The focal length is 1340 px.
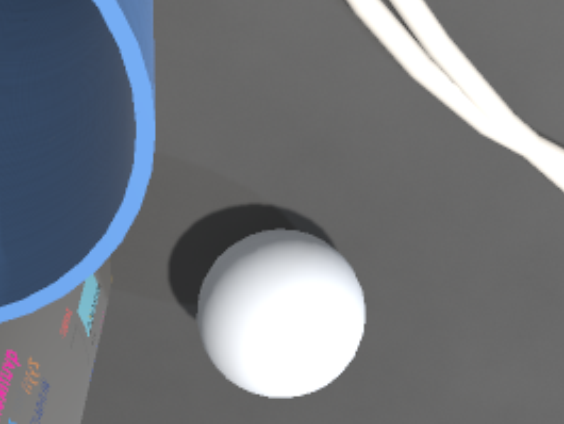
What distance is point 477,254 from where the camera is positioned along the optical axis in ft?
1.166

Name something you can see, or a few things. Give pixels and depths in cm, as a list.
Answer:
- ball (282,314): 32.0 cm

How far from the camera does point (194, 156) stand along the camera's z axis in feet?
1.120

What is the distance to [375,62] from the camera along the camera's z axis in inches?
12.81

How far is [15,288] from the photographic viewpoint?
0.231 metres

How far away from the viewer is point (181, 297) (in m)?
0.366
